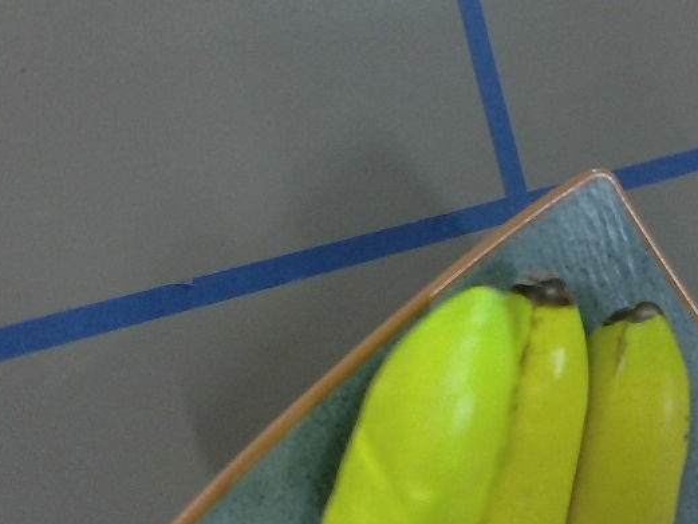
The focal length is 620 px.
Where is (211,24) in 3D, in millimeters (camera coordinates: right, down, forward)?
(-49, -84, 224)

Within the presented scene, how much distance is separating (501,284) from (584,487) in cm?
6.3

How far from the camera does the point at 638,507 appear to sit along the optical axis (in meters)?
0.173

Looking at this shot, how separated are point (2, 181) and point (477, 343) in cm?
15.8

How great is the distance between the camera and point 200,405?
214 mm

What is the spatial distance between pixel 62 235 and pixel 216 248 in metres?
0.049

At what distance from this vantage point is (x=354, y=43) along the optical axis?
239mm

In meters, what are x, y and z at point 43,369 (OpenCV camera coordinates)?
(-0.098, 0.034, 0.201)

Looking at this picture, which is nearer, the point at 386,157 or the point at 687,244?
the point at 386,157

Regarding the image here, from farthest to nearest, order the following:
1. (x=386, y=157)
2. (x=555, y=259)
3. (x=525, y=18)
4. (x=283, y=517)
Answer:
(x=525, y=18), (x=386, y=157), (x=555, y=259), (x=283, y=517)

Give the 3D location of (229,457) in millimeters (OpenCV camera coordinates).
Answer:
(-41, 68, 215)

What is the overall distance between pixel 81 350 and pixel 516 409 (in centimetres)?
13.9

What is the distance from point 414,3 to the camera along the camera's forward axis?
9.74 inches

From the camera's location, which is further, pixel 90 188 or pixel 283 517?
pixel 90 188

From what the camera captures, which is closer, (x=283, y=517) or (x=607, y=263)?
(x=283, y=517)

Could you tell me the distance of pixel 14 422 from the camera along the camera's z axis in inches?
7.79

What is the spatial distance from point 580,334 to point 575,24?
0.520ft

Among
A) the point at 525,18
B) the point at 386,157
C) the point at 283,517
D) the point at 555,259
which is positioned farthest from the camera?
the point at 525,18

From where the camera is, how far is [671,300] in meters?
0.202

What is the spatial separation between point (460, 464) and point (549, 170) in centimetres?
16.4

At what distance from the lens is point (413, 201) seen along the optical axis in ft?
0.793

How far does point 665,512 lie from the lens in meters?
0.177

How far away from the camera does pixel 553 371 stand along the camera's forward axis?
0.547ft
